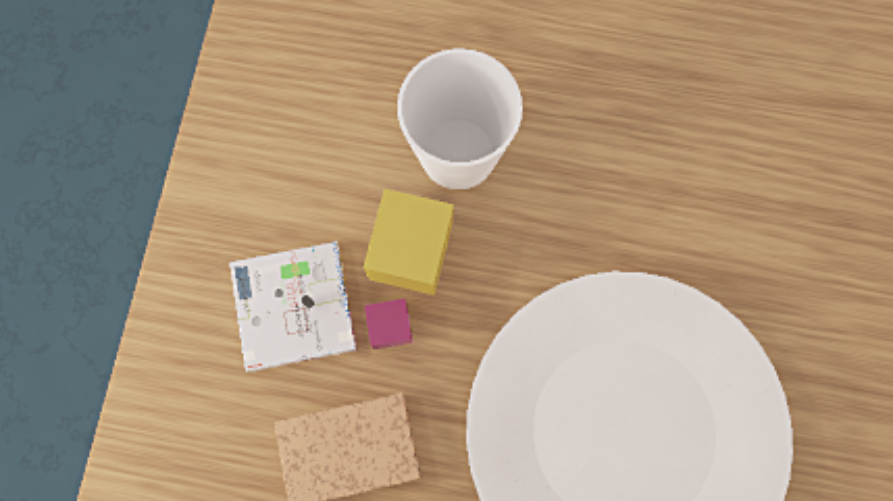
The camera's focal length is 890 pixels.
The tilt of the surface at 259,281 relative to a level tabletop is 0 degrees.
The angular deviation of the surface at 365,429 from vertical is 90 degrees.
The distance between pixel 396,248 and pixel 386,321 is 6 centimeters.
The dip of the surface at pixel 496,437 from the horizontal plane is 23 degrees.
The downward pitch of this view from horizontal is 79 degrees.
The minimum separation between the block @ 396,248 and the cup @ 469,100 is 2 centimeters.
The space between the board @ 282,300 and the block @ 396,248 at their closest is 2 centimeters.
